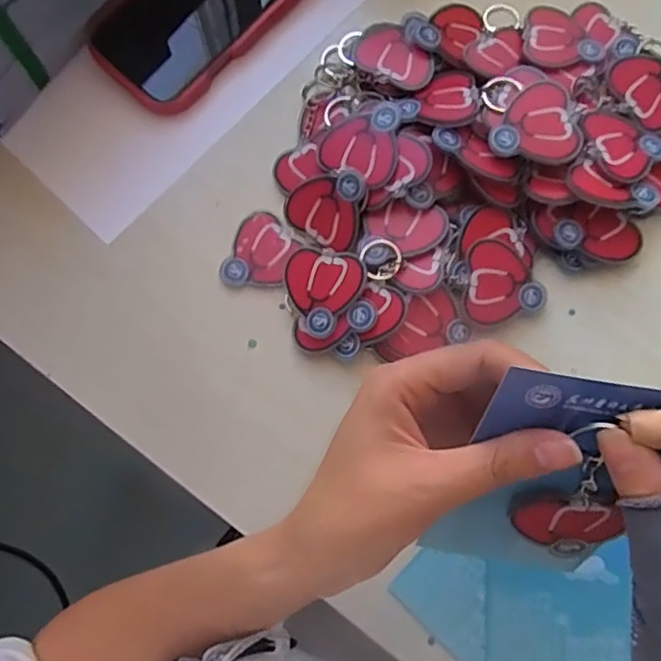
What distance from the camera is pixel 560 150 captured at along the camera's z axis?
36.9 centimetres

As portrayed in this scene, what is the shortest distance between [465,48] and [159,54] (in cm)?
25.3

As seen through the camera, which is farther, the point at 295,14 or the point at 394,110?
the point at 295,14

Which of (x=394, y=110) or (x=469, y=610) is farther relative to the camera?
(x=394, y=110)

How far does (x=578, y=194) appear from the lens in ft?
1.206

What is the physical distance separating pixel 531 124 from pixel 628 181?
0.223 ft

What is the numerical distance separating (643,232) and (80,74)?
39.0 cm

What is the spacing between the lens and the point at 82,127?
426 mm

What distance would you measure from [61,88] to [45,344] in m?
0.180

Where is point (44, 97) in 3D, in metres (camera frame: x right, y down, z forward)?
(-0.195, -0.159, 0.435)

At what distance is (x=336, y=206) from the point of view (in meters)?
0.382

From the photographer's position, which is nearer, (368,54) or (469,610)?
(469,610)

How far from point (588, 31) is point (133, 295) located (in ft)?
1.148

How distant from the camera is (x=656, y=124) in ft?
1.290

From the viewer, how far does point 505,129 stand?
0.372 m

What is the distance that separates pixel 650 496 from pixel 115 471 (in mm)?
1073

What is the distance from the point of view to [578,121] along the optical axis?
372 millimetres

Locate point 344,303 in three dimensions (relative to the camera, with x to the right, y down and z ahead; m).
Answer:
(0.009, -0.016, 0.368)

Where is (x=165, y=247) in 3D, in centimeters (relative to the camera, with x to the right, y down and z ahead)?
(-10.6, -5.4, 40.4)

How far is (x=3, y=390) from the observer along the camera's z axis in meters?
1.095

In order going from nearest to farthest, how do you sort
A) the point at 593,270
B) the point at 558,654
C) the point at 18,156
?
the point at 558,654 → the point at 593,270 → the point at 18,156

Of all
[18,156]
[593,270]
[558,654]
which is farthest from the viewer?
[18,156]

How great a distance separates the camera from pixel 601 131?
380 millimetres
